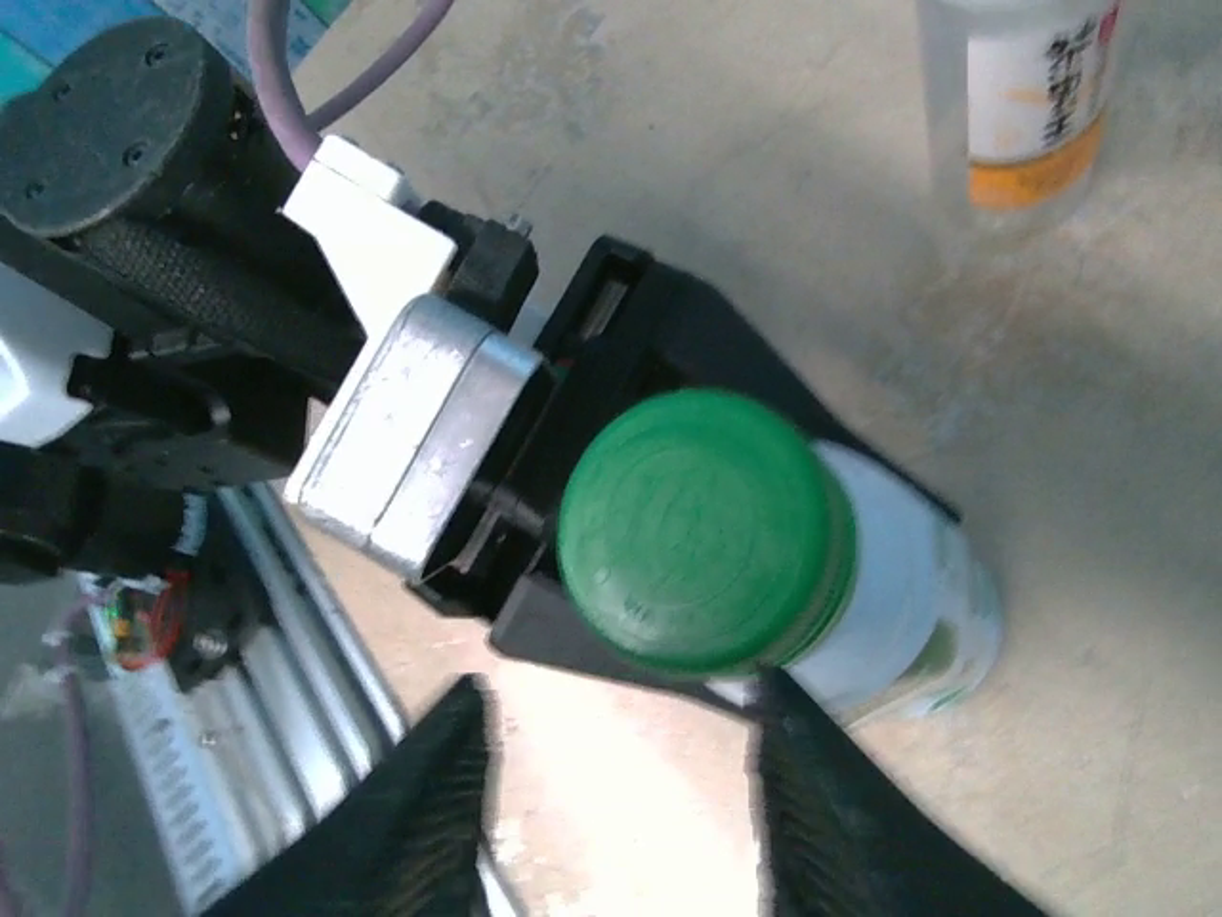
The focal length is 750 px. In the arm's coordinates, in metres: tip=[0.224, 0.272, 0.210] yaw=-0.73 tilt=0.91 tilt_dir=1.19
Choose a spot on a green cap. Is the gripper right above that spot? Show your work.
Green cap: at (703, 526)
Where the gripper would land: (853, 720)
Offset right in the image: about 0.011 m, after correcting for the viewing angle (in raw pixels, the point is left of the landing spot)
Offset up in the image: about 0.023 m
Image right, in the arm's axes = (cos(yaw), sin(yaw)) = (cos(-0.73), sin(-0.73)) = (0.745, -0.667)
Image up, in the arm's axes = (-sin(yaw), cos(yaw)) = (0.667, 0.745)
Move = offset right * image right + offset up * image up = 0.011 * (0.745, -0.667) + 0.023 * (0.667, 0.745) = (0.024, 0.010) m
Goal = tip + move = (0.224, 0.272) + (0.024, 0.010) = (0.248, 0.282) m
Distance to move = sqrt(0.024^2 + 0.010^2) = 0.026 m
Lined up (within 0.02 m)? 0.026 >= 0.02, so no
